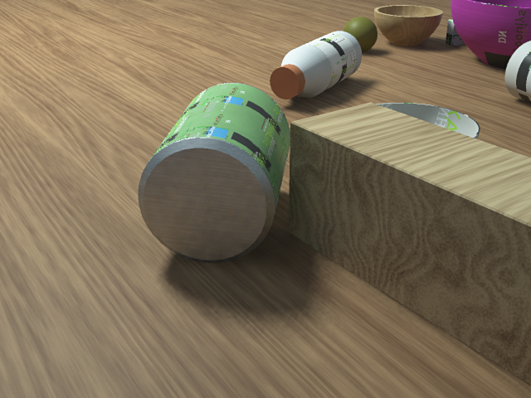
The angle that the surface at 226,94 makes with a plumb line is 89°.
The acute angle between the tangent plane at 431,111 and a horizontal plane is 82°.
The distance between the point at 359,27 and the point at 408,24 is 66 millimetres.
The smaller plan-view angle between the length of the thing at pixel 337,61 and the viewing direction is 29°.
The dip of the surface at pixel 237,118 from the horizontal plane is 19°.
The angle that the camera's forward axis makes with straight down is 64°.
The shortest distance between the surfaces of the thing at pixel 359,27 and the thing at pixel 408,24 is 18 millimetres.
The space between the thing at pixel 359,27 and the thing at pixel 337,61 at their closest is 97 millimetres.
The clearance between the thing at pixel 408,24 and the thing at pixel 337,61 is 146 millimetres.
